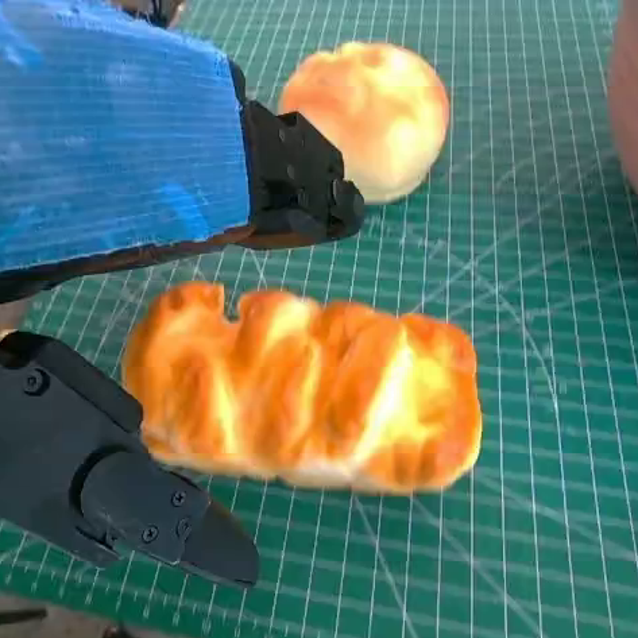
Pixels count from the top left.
The long braided bread seen at (310, 389): how wide? Roughly is fine. Reply in plain English. Answer: roughly 6 centimeters
Figure out the length of the long braided bread seen at (310, 389). Roughly is fine. Reply in plain English. Answer: That's around 11 centimeters.
Calculate the distance from the round bun seen at (371, 113) to the long braided bread seen at (310, 389). Roughly is fine. Reply in plain English. Answer: ~13 centimeters
Could you check which is nearer to the camera, the round bun seen at (371, 113) or the long braided bread seen at (310, 389)? Reply in plain English. Answer: The long braided bread is in front.
